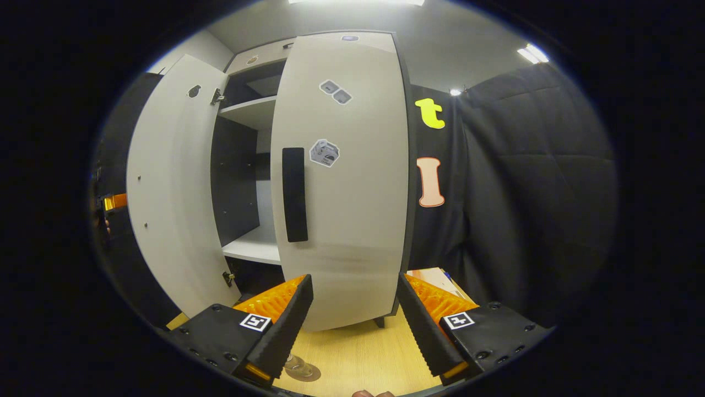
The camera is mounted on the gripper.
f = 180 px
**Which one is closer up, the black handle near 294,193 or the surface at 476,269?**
the black handle near 294,193

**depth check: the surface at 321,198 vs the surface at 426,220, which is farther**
the surface at 426,220

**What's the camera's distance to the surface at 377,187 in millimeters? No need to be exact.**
~328mm

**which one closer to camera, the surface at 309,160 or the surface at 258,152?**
the surface at 309,160

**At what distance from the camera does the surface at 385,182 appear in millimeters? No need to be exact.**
~329mm

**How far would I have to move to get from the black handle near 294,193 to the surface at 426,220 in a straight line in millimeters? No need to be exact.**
~843mm

